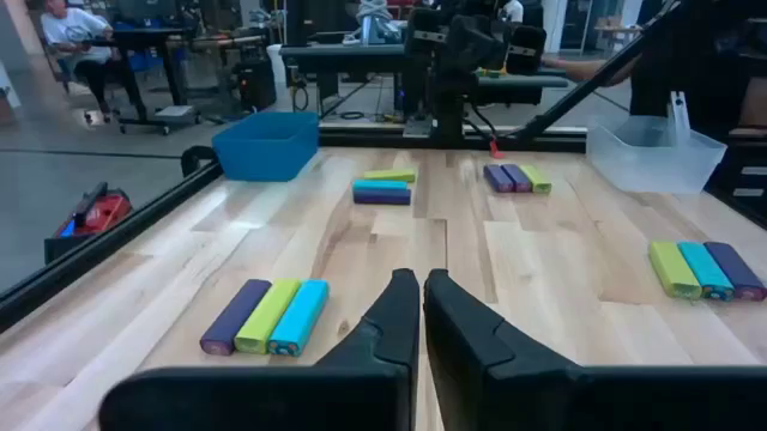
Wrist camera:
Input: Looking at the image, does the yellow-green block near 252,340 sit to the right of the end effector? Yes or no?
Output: no
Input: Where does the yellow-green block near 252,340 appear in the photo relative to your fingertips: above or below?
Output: below
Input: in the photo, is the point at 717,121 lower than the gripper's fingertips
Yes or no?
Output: no
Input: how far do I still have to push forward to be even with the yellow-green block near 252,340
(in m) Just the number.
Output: 0.142
